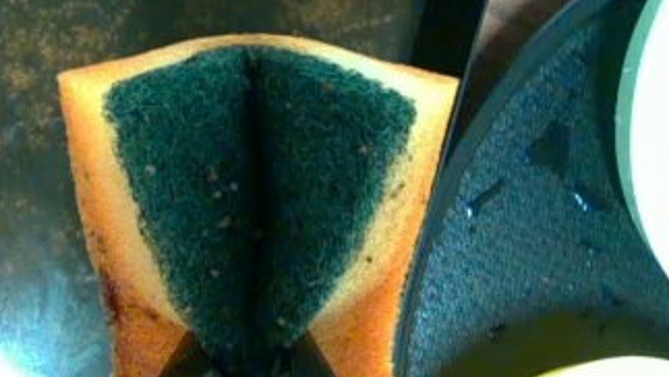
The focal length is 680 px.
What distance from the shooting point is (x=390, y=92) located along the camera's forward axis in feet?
0.28

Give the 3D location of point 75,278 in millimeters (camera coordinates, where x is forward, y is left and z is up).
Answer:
(220, 87, -30)

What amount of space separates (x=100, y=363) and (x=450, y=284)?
0.421 feet

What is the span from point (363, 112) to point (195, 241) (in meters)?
0.03

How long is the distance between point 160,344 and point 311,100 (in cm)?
3.7

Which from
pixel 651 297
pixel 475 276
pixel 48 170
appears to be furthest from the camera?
pixel 651 297

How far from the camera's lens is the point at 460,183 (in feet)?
0.84

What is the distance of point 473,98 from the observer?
0.26 m

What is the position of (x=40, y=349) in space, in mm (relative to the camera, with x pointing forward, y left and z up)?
(219, 98, -54)

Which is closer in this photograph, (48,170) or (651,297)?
(48,170)

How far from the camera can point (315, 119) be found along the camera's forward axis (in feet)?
0.28

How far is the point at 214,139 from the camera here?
0.273 feet

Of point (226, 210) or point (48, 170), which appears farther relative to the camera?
point (48, 170)

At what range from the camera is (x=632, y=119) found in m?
0.24

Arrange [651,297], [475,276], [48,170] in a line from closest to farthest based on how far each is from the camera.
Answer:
1. [48,170]
2. [475,276]
3. [651,297]

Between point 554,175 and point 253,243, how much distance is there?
0.674 ft

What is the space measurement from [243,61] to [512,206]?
0.20 meters

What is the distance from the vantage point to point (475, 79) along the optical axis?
0.846 feet

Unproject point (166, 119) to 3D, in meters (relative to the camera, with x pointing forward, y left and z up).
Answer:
(0.081, 0.021, 0.009)

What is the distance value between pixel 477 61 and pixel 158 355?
0.20m

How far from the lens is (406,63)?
0.803ft

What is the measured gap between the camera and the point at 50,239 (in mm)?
216
